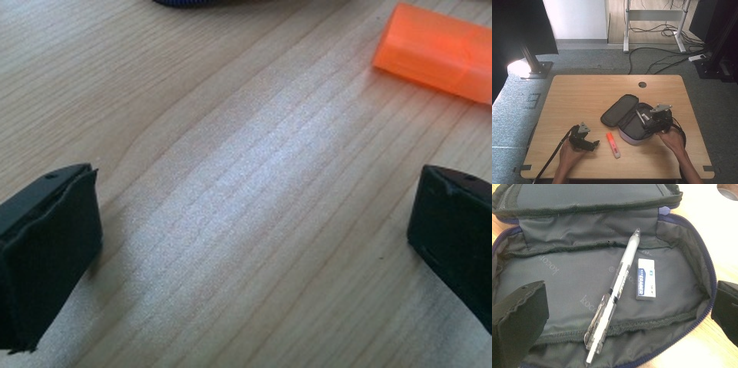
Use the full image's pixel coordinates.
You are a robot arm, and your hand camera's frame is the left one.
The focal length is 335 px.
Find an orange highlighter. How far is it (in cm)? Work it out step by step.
Position in the image: (461, 57)
Edges: (464, 96), (486, 28)
Size in pixels = √((486 − 464)² + (96 − 28)²) = 71 px
True size ≈ 2.4 cm
Distance = focal length × true size ÷ size in pixels = 335 × 2.4 ÷ 71 = 11.3 cm
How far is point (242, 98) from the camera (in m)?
0.12
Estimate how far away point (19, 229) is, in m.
0.06
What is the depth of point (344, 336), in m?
0.09
